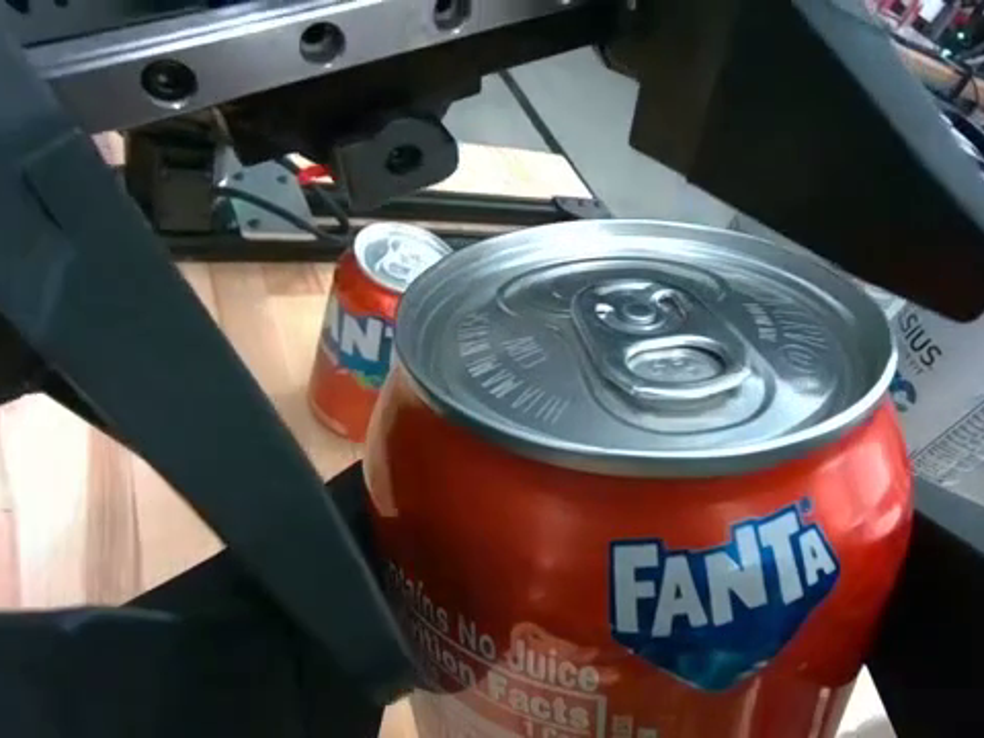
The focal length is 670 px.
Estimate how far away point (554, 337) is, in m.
0.076
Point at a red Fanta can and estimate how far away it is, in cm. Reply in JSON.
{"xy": [628, 511], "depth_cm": 6.2}
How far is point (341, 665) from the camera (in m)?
0.064
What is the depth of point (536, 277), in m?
0.085
